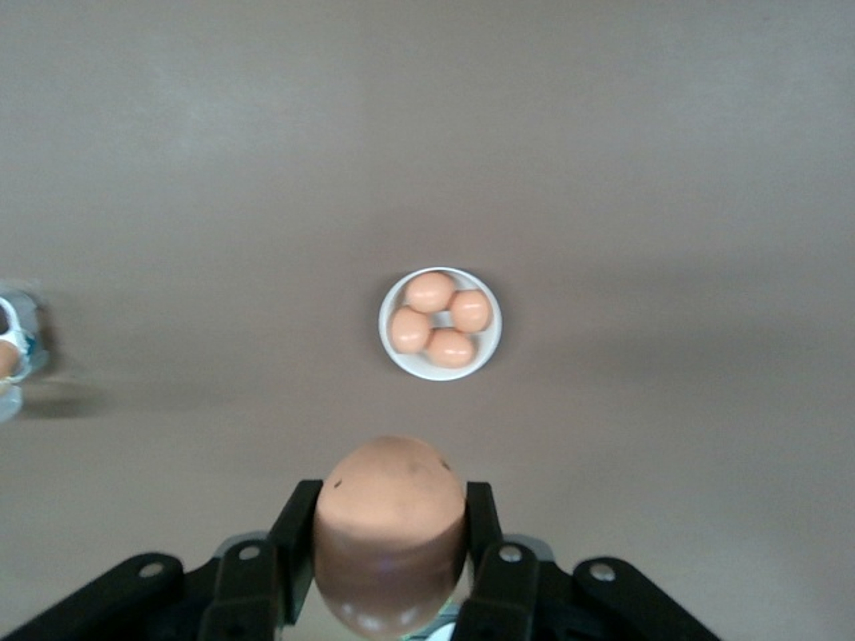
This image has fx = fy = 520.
**More than 30 millimetres wide: is that true of the egg located at column 429, row 293? Yes or no?**
yes

**I want to know how far the egg located at column 429, row 293 is from the camera. In millimeters, please.**
505 millimetres

